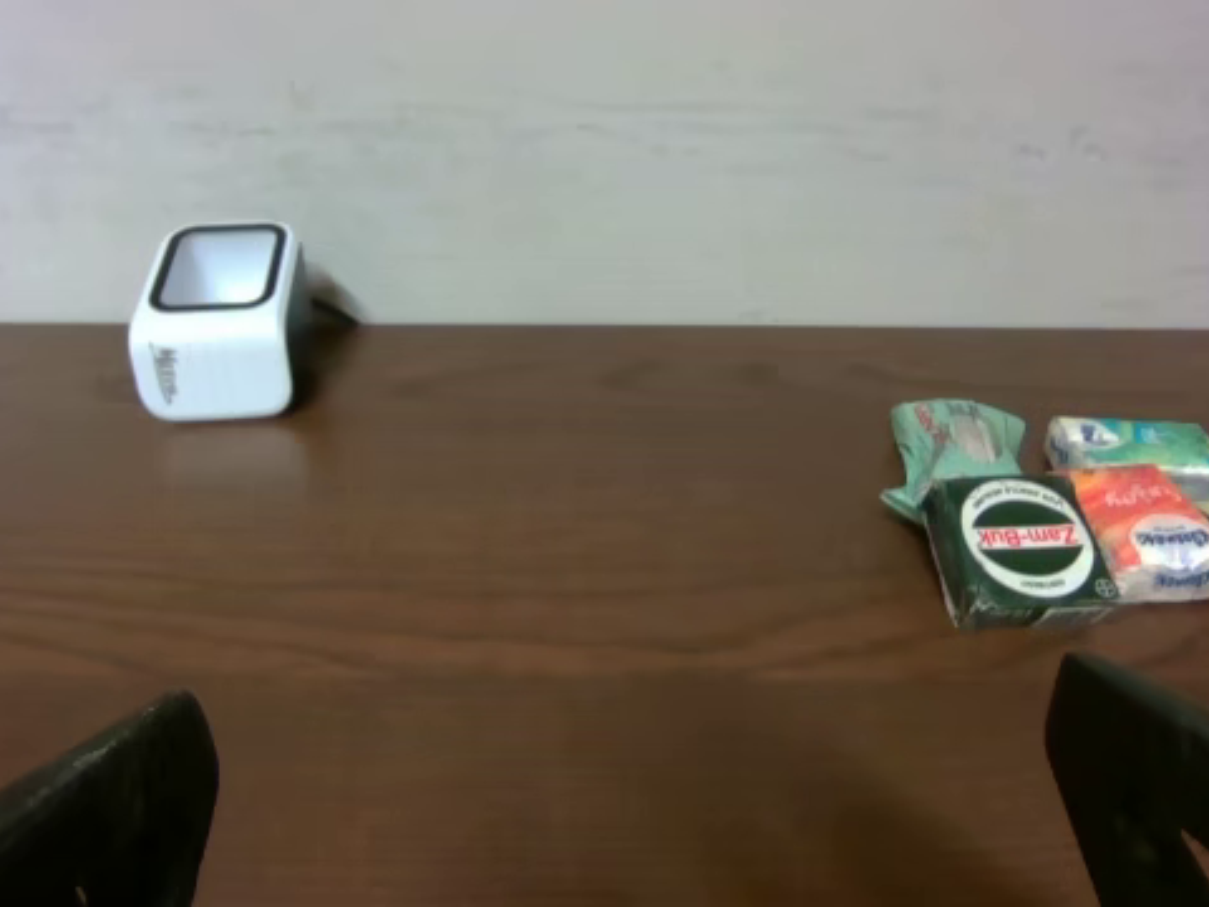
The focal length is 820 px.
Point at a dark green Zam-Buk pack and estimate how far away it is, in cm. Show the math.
Position in the image: (1023, 570)
Opposite edges: (935, 555), (1093, 546)
Apparent span = √((1093 - 935)² + (555 - 546)²) = 158 px
Real span ≈ 6.3 cm
Depth = focal length · real span / apparent span = 820 · 6.3 / 158 = 32.7 cm
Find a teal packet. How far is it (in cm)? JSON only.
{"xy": [960, 437], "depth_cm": 41.6}
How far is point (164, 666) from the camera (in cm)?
32.4
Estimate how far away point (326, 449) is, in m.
0.465
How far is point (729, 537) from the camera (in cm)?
39.8
